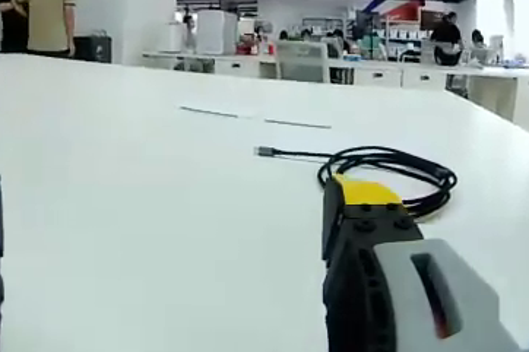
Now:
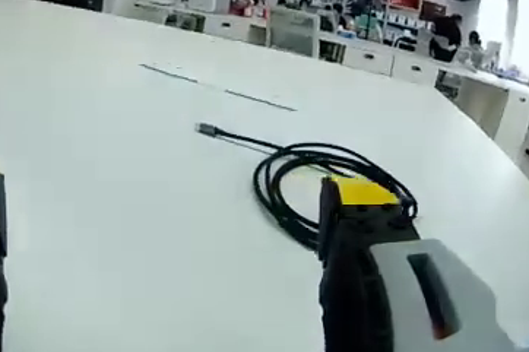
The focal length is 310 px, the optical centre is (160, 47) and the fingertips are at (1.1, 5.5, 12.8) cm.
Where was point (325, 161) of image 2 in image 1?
[373, 160]
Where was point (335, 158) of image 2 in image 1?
[381, 156]
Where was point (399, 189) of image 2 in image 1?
[447, 173]
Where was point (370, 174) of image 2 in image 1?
[418, 165]
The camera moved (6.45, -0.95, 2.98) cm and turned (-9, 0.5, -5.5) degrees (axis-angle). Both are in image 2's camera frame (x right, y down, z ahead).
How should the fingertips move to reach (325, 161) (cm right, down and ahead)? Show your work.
Match in image 1: (373, 160)
Lens distortion: too large to triangulate
Depth by eye ≈ 27.3 cm
Right of the camera ≈ 17.0 cm
Down from the camera ≈ 11.9 cm
Offset = (right, down, depth) − fingertips = (17.0, 11.9, 27.3) − (1.1, 5.5, 12.8) = (15.9, 6.4, 14.5) cm
Between the fingers? no
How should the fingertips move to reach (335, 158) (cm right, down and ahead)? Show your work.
Match in image 1: (381, 156)
Lens distortion: too large to triangulate
Depth by eye ≈ 27.5 cm
Right of the camera ≈ 18.5 cm
Down from the camera ≈ 11.8 cm
Offset = (right, down, depth) − fingertips = (18.5, 11.8, 27.5) − (1.1, 5.5, 12.8) = (17.4, 6.3, 14.7) cm
Between the fingers? no
